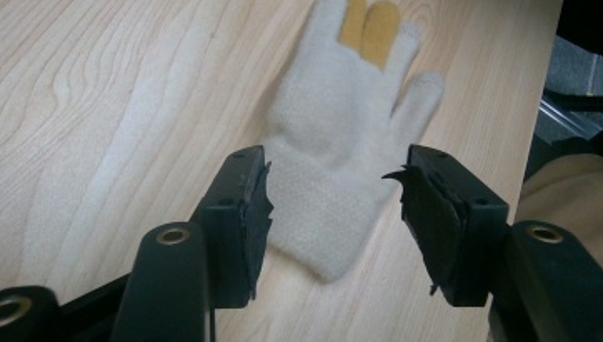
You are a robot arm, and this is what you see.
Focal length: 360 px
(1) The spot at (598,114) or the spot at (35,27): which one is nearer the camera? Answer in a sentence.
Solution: Of the spot at (598,114) and the spot at (35,27), nearest the camera position is the spot at (35,27).
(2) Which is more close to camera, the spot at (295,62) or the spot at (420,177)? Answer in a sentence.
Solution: Of the spot at (295,62) and the spot at (420,177), the shallower in depth is the spot at (420,177).
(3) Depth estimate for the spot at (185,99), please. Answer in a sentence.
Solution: The distance between the camera and the spot at (185,99) comes out to 21.2 centimeters.
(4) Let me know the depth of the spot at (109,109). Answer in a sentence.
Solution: The distance from the camera to the spot at (109,109) is 19.8 centimeters.
